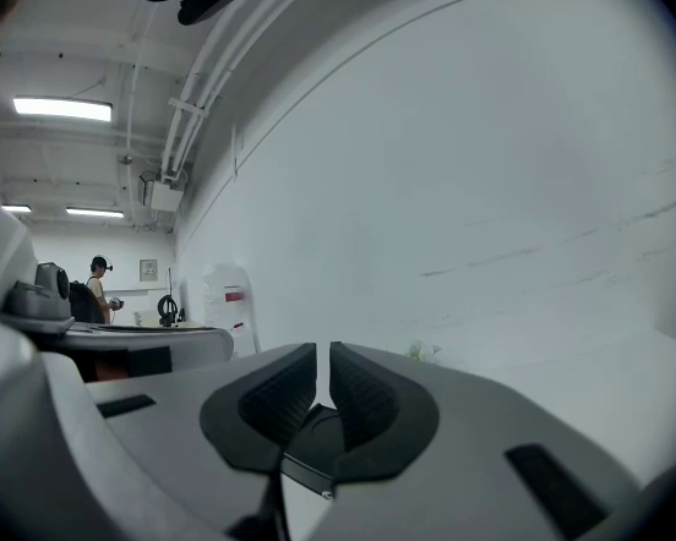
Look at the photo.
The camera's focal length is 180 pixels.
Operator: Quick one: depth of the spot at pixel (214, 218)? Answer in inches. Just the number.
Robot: 61.3
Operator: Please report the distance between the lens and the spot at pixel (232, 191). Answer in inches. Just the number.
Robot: 50.8
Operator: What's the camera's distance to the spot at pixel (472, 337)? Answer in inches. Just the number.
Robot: 17.3
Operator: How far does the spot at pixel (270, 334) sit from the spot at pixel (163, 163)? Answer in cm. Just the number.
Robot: 231.8
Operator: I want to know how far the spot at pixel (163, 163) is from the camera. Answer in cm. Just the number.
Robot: 139.8
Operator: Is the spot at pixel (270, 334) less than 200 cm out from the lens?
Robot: Yes
